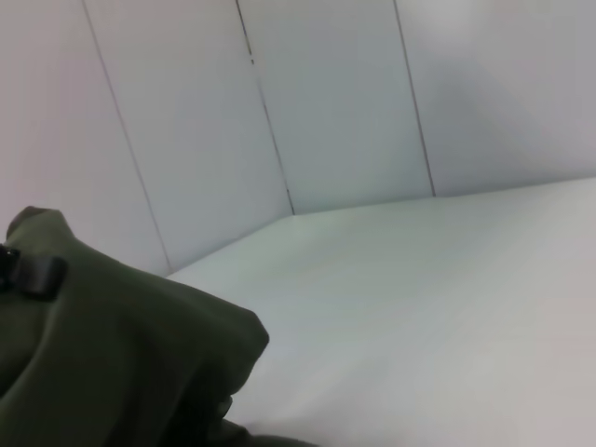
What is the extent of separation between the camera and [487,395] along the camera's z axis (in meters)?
0.406

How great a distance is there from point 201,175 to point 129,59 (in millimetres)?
257

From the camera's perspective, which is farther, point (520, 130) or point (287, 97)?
point (287, 97)

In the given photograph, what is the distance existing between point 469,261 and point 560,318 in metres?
0.213

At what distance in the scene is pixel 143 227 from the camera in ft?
3.443

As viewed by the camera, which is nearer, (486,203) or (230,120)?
(486,203)

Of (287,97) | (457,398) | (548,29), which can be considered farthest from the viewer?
(287,97)

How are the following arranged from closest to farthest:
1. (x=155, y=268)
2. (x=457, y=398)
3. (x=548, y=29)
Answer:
1. (x=457, y=398)
2. (x=548, y=29)
3. (x=155, y=268)

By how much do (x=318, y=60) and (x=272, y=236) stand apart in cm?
37.4

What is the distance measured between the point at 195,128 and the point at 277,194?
27.0 cm

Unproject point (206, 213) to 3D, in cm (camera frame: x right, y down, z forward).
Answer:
(-20.0, -2.5, 116.2)

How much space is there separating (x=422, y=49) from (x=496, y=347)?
2.277ft

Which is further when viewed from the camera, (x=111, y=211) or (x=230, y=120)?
(x=230, y=120)

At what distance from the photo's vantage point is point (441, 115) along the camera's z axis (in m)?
1.040

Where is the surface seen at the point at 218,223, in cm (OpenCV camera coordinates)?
(-17.8, -0.4, 118.5)

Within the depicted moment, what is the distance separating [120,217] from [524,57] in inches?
29.03

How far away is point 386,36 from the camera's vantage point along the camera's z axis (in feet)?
3.467

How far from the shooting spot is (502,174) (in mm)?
1009

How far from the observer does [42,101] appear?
0.916 meters

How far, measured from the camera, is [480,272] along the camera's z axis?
25.68 inches

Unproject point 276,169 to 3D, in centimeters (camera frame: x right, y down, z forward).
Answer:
(-6.4, -13.3, 132.4)

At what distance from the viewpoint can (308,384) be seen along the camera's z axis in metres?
0.495

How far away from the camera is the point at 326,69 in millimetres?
1159
